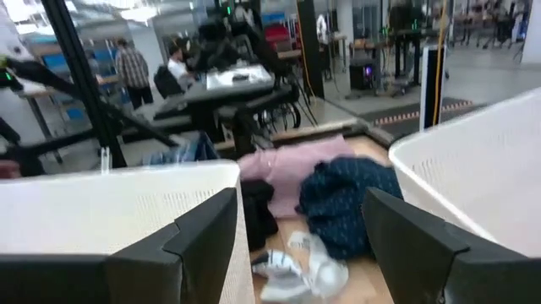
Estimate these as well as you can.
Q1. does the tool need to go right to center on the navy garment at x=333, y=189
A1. yes

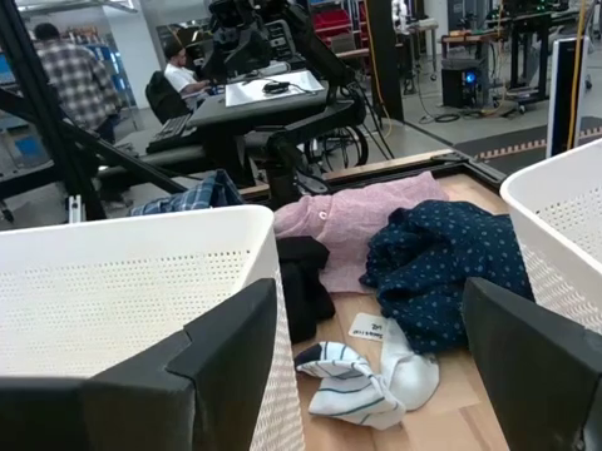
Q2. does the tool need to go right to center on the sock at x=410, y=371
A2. yes

